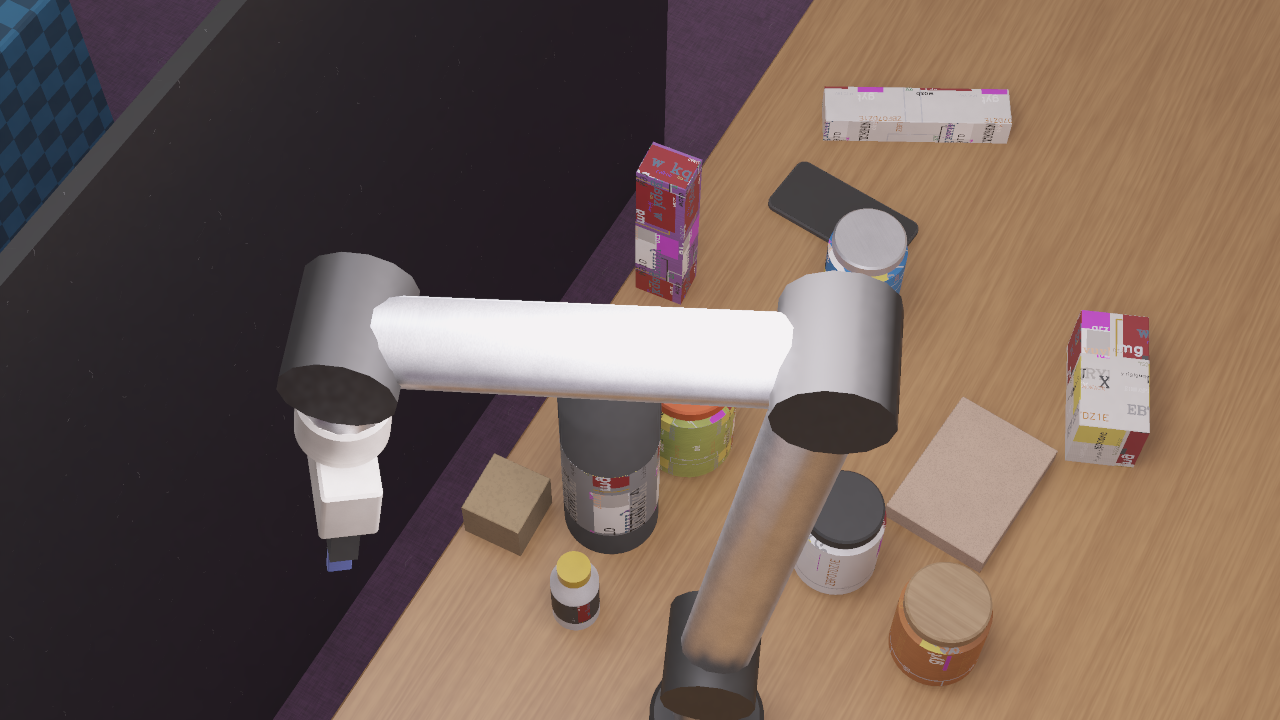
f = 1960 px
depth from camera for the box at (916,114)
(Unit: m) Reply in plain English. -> Somewhere near 2.03 metres.
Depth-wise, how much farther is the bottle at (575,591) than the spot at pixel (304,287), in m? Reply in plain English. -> Around 0.48 metres, I think.
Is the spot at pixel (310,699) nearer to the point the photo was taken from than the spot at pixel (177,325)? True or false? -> False
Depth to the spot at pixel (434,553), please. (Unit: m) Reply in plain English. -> Roughly 2.72 metres.
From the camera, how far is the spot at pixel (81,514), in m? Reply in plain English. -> That's 1.87 metres.
